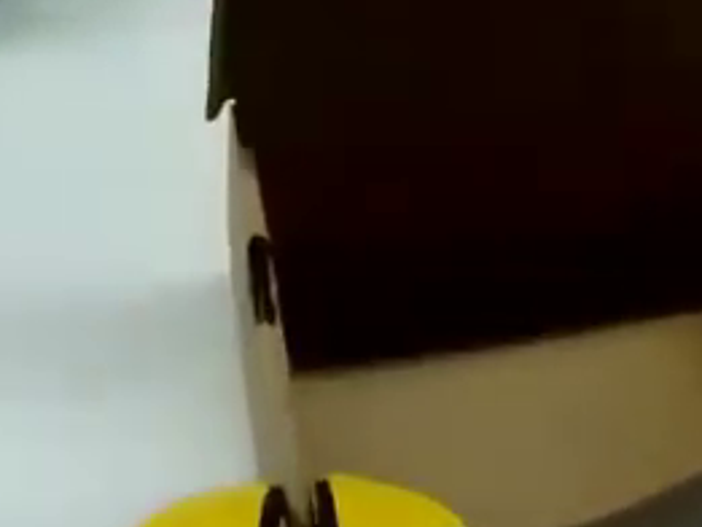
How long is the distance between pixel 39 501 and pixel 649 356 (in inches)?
10.34

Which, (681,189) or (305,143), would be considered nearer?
(305,143)

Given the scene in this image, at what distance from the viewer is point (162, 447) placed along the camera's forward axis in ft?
0.64

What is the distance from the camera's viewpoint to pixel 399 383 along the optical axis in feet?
0.70

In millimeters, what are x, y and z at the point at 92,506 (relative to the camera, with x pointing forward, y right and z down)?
(175, -90, 89)

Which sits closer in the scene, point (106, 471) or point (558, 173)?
point (106, 471)

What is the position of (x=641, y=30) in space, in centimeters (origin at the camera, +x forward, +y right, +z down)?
(20.3, 12.5, -9.5)

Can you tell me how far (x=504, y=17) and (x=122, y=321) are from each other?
196mm

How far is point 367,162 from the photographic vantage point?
0.21 meters

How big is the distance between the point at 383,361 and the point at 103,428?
4.38 inches

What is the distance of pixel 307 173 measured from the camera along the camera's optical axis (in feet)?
0.69

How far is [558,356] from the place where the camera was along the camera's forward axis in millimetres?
231

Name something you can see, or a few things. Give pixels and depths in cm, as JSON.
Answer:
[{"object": "brown cardboard shoe box", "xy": [576, 396], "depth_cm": 21.9}]

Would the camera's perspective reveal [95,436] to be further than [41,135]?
No

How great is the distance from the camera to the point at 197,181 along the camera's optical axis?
287mm

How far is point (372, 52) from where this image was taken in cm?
18.7

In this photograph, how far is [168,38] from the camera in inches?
14.87

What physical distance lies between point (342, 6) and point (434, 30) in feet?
0.11
